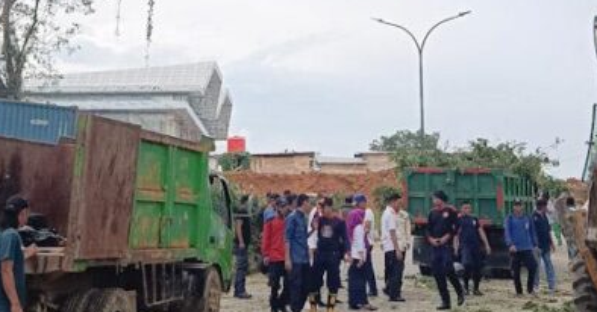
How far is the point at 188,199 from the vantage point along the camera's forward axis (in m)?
10.1

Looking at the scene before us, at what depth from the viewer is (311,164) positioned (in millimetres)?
46661

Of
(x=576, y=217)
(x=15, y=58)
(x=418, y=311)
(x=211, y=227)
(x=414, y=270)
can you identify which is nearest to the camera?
(x=576, y=217)

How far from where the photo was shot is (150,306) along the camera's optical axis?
9.62 metres

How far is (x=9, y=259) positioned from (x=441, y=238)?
7668 mm

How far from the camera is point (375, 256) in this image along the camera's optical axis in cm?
2688

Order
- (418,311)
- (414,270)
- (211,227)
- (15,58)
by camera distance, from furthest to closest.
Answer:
(15,58)
(414,270)
(418,311)
(211,227)

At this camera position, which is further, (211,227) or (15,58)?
(15,58)

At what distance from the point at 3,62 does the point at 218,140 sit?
25215mm

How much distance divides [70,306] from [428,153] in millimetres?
14324

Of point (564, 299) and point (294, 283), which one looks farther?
point (564, 299)

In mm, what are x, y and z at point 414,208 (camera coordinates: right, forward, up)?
(2357, 18392, -1062)

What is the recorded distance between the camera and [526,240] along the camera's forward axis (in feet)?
49.9

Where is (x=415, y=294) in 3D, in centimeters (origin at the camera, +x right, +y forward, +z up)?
(205, 1581, -242)

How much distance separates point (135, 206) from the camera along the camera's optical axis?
860cm

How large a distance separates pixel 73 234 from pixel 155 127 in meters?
31.0

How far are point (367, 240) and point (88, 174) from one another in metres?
7.39

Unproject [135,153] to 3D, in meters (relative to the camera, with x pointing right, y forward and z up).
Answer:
(-1.52, 8.57, 0.02)

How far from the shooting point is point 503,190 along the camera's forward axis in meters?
18.0

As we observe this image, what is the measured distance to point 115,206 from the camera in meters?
8.16

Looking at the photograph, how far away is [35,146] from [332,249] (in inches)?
172

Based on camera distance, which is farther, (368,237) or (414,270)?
(414,270)

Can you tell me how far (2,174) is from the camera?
958 cm
